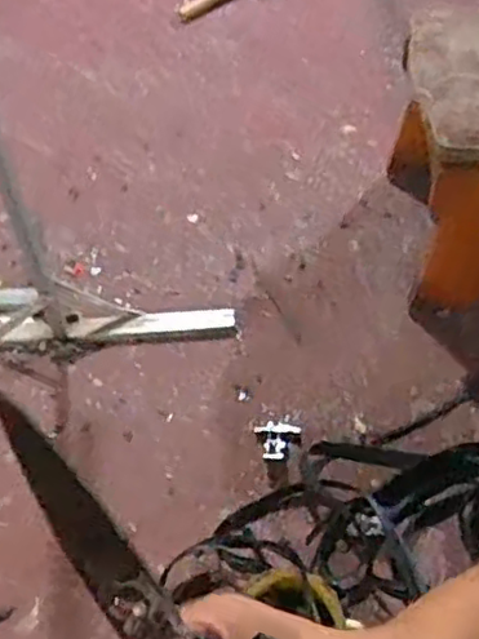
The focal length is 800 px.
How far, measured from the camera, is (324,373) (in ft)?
4.48

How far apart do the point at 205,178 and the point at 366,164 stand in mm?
336

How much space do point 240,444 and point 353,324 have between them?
1.064 ft

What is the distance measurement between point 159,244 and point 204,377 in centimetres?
32.5

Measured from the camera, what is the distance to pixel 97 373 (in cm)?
137.0

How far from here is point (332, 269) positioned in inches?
59.88

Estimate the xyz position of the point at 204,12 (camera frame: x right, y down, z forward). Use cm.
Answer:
(-8.0, -71.9, 201.4)

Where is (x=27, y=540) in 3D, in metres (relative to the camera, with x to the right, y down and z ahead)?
(-0.321, 0.337, 1.196)

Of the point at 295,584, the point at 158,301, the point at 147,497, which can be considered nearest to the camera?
the point at 295,584

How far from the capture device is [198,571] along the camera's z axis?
44.95 inches

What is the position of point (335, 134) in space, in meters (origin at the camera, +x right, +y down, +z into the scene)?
(0.198, -0.373, 1.709)

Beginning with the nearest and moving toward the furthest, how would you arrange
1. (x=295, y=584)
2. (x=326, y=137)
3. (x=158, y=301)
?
(x=295, y=584) < (x=158, y=301) < (x=326, y=137)

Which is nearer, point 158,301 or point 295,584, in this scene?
point 295,584

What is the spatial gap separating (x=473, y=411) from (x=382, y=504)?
254mm

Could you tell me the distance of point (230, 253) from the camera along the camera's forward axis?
1.55 m

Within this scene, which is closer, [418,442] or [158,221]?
[418,442]

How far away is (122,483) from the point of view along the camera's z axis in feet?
4.13

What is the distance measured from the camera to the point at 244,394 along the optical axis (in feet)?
4.36

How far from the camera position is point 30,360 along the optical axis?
4.522ft

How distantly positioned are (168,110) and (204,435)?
84.1 cm

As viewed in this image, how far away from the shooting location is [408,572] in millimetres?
1115

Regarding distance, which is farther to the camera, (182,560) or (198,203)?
(198,203)

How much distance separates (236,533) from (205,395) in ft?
0.89
